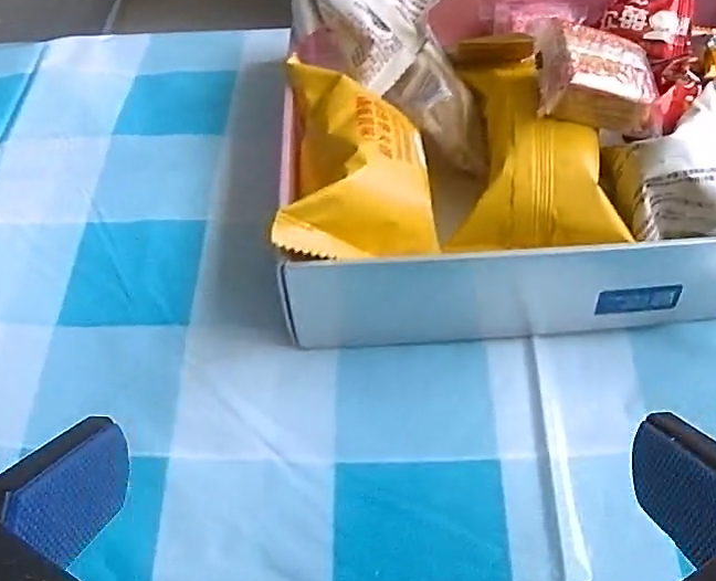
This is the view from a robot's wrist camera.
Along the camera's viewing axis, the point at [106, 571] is 9.7in out.
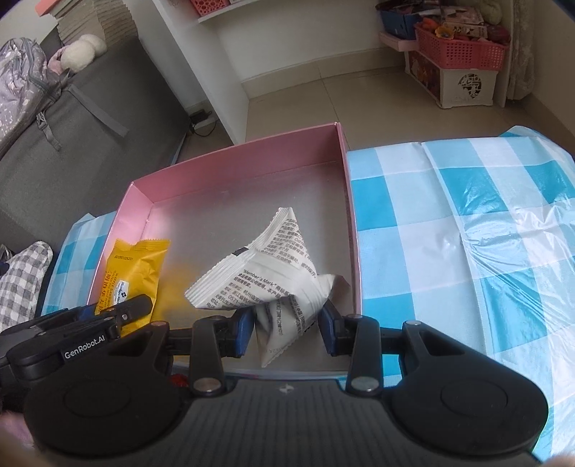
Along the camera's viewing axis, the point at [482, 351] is 5.2in out.
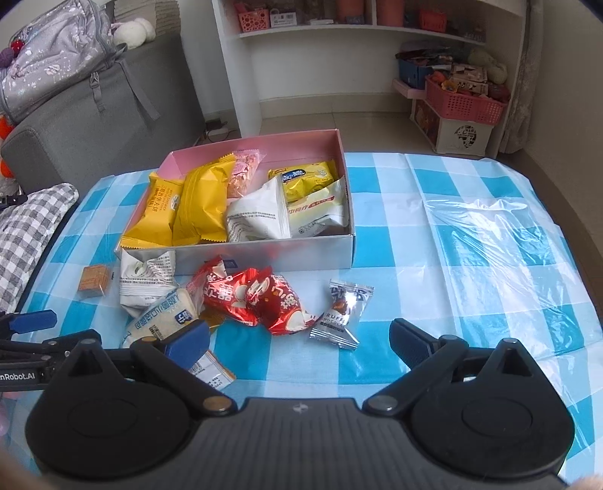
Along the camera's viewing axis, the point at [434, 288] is 9.5in out.
